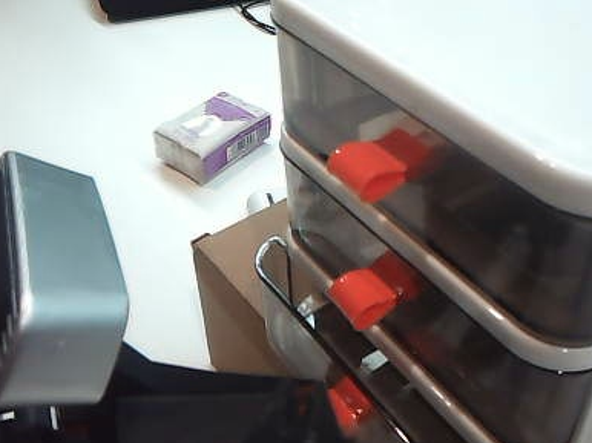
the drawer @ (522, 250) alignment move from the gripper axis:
4 cm right; 3 cm down
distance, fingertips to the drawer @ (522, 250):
8 cm
